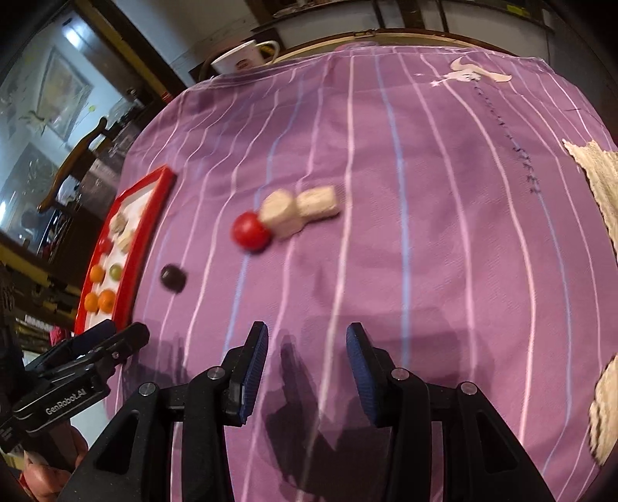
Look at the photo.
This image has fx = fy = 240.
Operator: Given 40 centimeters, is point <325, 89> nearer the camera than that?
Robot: yes
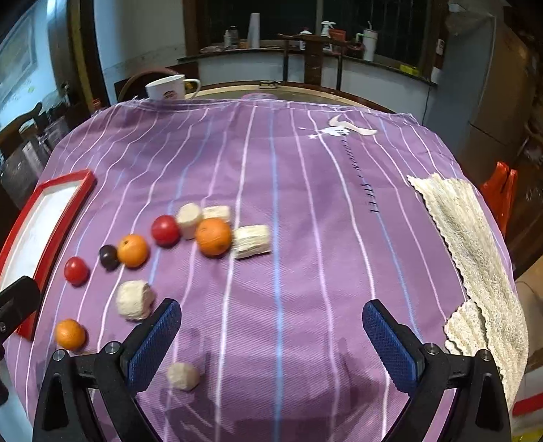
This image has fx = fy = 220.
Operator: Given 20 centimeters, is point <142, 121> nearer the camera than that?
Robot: no
